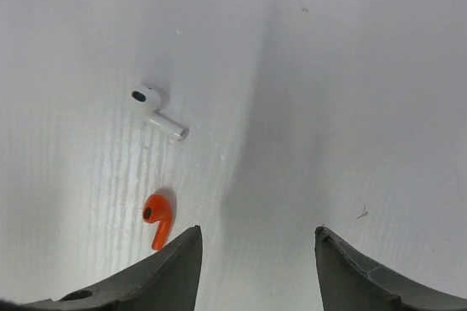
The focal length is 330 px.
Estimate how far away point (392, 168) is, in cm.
17.5
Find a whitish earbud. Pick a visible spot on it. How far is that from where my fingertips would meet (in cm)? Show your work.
Where the fingertips would meet: at (258, 233), depth ≈ 14.9 cm
Whitish earbud: at (146, 98), depth ≈ 14.8 cm
Forward = object depth - fingertip depth = 14.8 - 14.9 = -0.1 cm
Right of the fingertips ≈ -5.1 cm
Down from the fingertips ≈ -6.1 cm
Distance = √(forward² + right² + down²) = √((-0.1)² + (-5.1)² + (-6.1)²) = 8.0 cm
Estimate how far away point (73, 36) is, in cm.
15.2
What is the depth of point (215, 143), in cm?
16.8
